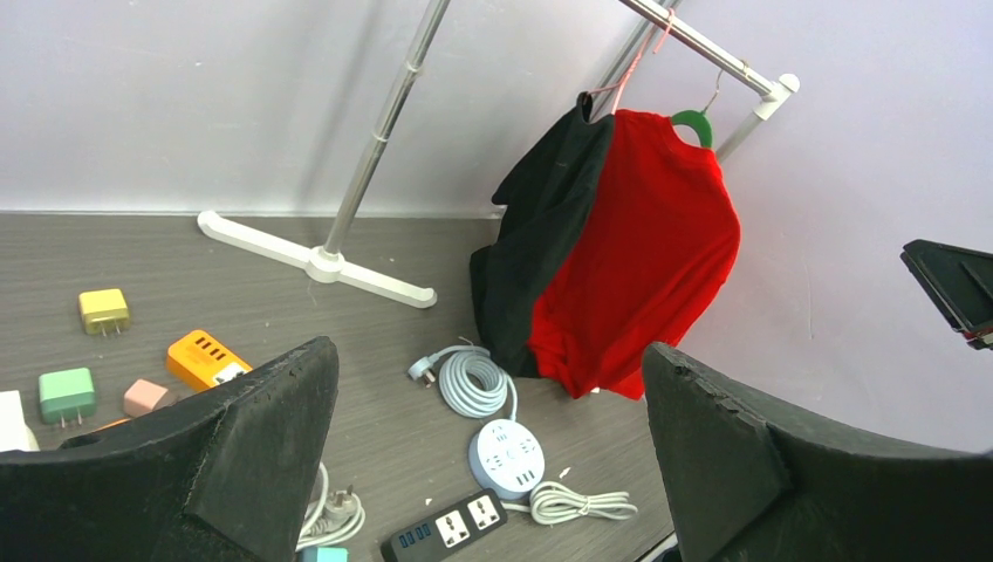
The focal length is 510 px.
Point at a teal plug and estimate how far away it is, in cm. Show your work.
Position in the image: (67, 395)
Edges: (63, 370), (70, 420)
Span in the image = √((70 - 63)² + (420 - 370)²) = 50 px
Real span ≈ 5.1 cm
Depth = focal length · real span / span in the image = 510 · 5.1 / 50 = 52.0 cm
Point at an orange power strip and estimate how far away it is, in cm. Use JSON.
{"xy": [201, 362], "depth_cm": 58.1}
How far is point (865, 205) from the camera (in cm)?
72.7
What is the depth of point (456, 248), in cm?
100.3
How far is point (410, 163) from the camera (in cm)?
92.3
